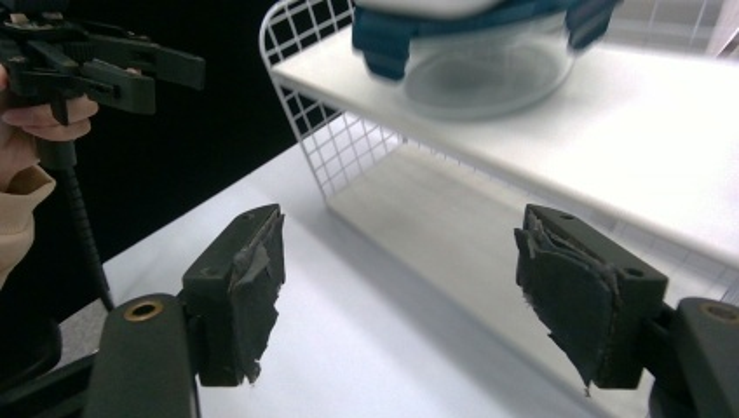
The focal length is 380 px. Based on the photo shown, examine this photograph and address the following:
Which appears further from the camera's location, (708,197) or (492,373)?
(492,373)

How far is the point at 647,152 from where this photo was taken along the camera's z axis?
18.7 cm

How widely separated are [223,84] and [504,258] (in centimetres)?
99.3

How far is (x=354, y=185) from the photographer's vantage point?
520 mm

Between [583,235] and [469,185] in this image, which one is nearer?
[583,235]

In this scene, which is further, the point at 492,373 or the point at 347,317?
the point at 347,317

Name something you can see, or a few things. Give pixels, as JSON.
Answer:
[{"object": "container", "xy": [471, 60]}]

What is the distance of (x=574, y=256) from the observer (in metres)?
0.081

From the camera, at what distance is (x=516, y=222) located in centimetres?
40.9

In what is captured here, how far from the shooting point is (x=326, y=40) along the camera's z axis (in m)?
0.395

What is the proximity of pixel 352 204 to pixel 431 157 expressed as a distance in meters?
0.129

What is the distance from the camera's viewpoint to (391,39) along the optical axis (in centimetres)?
20.5

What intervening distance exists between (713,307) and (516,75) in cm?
19.8

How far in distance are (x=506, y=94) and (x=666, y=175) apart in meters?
0.094

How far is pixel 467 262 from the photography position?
389 millimetres

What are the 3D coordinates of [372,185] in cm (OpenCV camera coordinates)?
(0.4, -3.1, 51.1)

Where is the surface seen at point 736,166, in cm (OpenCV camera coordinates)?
(16.6, -1.9, 17.0)

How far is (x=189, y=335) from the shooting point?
0.215 feet
